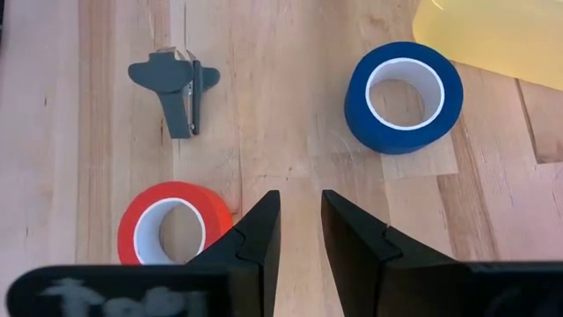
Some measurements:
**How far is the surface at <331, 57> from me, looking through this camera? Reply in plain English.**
That's 19.1 centimeters.

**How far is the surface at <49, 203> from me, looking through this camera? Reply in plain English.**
That's 19.6 centimeters.

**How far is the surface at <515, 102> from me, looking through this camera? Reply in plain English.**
That's 17.2 centimeters.

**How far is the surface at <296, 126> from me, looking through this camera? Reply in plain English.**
That's 18.5 centimeters.

